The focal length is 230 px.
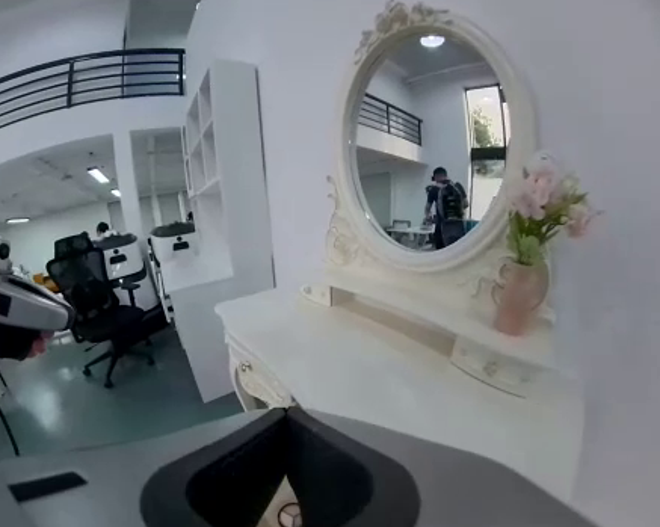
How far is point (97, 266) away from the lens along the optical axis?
1.408m

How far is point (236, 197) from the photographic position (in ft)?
3.582

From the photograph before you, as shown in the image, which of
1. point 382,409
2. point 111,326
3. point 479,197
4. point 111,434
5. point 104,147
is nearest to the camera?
point 382,409

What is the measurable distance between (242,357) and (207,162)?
3.818 ft

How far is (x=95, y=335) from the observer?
1038mm

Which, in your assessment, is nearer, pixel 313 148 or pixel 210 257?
pixel 313 148

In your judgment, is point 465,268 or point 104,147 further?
point 104,147

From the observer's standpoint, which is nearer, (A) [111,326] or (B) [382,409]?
(B) [382,409]

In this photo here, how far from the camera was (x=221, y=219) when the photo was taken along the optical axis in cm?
170.1

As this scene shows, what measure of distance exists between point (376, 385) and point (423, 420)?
0.105 metres

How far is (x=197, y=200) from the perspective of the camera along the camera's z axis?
1577mm

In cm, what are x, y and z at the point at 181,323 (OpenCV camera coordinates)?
(-74.8, 29.2, 98.9)

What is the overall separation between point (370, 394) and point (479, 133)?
58.1 cm

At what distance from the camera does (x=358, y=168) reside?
0.723 meters

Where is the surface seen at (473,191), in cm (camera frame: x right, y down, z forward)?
(32.1, -16.7, 48.8)

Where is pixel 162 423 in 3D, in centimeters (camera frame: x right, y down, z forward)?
(-96.6, 92.3, 92.0)

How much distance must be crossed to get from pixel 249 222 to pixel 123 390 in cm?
154.3

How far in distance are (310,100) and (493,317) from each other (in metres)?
0.887

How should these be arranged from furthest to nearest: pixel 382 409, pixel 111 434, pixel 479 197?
1. pixel 111 434
2. pixel 479 197
3. pixel 382 409

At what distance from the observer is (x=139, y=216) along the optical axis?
225.9 cm

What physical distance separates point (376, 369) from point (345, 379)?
7.3 centimetres

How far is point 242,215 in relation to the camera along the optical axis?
1.126 meters

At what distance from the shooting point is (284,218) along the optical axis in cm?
109.0
